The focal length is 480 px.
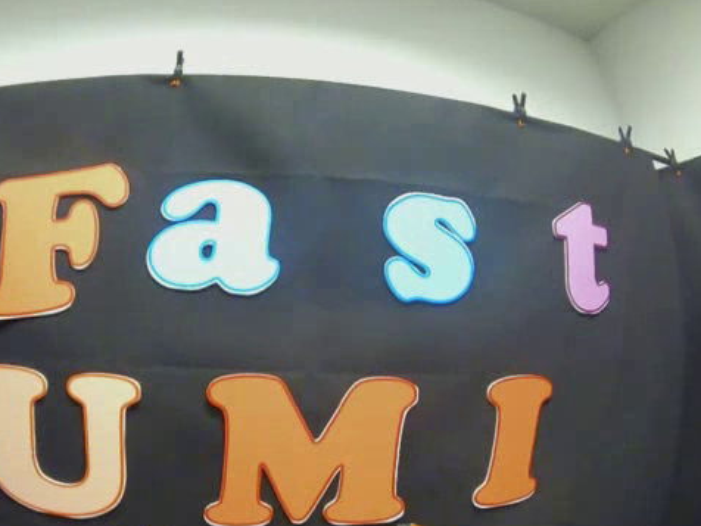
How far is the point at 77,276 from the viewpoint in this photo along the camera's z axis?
1.987 feet

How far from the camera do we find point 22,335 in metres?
0.57

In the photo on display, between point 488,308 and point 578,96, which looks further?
point 578,96

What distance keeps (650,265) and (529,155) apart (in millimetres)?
324

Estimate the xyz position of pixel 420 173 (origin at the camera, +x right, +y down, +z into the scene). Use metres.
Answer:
(0.118, -0.169, 0.760)

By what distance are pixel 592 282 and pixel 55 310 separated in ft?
2.88

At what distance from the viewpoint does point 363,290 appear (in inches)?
27.56

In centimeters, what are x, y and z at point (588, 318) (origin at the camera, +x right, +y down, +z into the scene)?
(41.4, 9.2, 73.6)

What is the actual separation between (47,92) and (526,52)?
1.07 m

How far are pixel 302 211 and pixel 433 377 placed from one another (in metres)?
0.34

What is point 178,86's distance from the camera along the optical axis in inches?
27.79

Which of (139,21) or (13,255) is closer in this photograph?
(13,255)

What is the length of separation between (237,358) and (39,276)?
33.8 centimetres

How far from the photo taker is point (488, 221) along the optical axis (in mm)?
756

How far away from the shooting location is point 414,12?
1007 mm

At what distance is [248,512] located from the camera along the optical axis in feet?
1.92

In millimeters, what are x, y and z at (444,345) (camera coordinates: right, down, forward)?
(145, 138, 697)

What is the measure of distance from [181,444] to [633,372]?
78.2 centimetres

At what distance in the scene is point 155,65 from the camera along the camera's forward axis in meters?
0.88

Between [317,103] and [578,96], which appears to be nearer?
[317,103]

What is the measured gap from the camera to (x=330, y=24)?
95.6 centimetres
